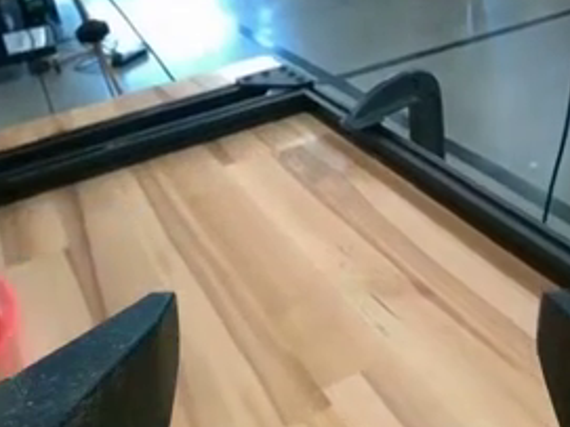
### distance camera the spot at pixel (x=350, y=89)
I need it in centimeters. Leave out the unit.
282.9

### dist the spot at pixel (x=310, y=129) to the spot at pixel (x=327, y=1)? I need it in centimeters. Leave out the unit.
367.8

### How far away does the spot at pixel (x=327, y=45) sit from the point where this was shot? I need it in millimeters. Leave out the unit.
3370

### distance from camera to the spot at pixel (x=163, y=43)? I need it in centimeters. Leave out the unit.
366.0

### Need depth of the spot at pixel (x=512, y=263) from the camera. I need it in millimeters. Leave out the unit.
419

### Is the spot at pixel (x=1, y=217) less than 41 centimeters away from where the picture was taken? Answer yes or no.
no

